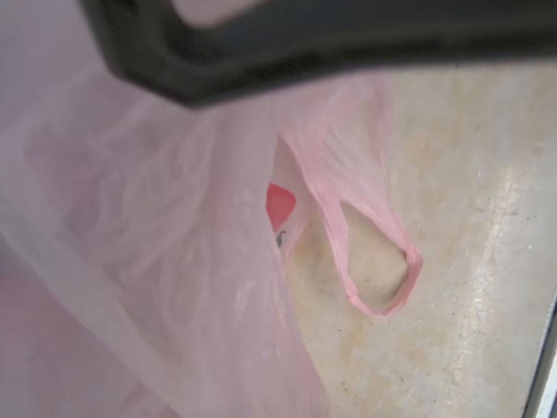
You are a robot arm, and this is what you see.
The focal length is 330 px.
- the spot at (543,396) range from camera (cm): 20.5
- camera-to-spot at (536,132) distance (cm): 22.4
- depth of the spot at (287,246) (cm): 25.0
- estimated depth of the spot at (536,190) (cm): 22.1
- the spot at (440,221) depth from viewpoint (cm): 23.1
